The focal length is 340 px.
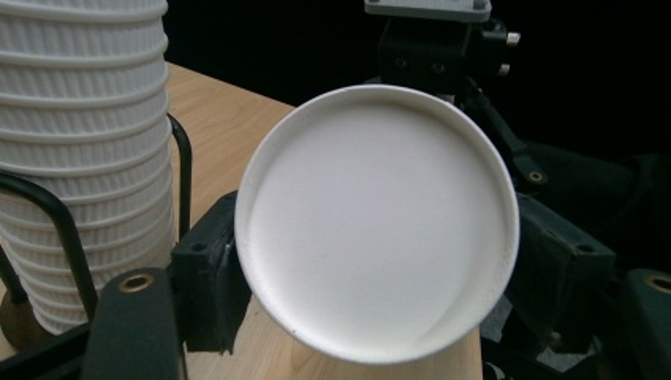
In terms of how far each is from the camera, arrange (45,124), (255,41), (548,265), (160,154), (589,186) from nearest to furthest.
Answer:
(548,265), (45,124), (160,154), (589,186), (255,41)

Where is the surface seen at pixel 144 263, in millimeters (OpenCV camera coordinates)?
(-106, 41, 189)

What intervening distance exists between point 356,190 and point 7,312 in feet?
0.801

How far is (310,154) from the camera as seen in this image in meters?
0.080

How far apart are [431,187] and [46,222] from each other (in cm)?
16.2

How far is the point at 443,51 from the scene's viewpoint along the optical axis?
0.491ft

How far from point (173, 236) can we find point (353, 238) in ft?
0.578

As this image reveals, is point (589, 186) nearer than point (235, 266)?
No

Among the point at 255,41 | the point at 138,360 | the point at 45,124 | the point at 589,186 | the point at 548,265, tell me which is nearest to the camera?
the point at 138,360

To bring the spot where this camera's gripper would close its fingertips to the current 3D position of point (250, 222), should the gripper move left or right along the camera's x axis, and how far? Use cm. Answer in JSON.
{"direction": "left", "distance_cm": 2.9}

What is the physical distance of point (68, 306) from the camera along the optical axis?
180 mm

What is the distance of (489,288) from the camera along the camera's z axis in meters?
0.071

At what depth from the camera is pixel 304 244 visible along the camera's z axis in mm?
78

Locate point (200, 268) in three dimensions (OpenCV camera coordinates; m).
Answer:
(-0.027, 0.016, 0.068)

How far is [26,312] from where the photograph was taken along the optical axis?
203 mm

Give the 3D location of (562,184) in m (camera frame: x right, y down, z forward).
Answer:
(0.183, -0.005, 0.276)

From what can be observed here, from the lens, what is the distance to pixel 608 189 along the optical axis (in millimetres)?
274

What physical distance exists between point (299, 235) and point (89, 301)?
6.05 inches

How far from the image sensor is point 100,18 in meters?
0.116

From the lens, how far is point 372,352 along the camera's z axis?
0.071 meters

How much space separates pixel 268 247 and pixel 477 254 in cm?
4.7

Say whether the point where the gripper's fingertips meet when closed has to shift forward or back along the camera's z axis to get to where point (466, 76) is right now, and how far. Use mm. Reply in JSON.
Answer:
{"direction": "forward", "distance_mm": 58}

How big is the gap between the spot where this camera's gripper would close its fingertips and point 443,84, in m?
0.090

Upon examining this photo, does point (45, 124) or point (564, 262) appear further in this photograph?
point (45, 124)

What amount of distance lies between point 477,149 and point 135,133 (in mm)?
138

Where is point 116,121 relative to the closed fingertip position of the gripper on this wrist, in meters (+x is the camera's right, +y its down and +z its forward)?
(-0.098, -0.035, 0.024)

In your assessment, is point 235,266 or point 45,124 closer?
point 235,266
